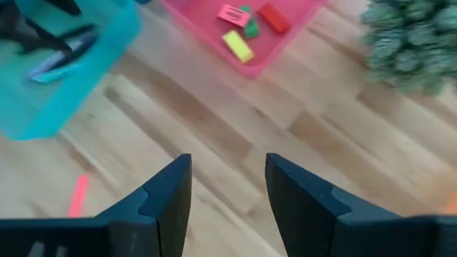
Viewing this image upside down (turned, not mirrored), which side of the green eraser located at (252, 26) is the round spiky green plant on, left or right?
Left

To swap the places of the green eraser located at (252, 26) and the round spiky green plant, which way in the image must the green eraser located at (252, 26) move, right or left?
Right

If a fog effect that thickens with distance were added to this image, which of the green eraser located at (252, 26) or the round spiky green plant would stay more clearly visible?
The round spiky green plant

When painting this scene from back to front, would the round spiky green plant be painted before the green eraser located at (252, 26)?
No

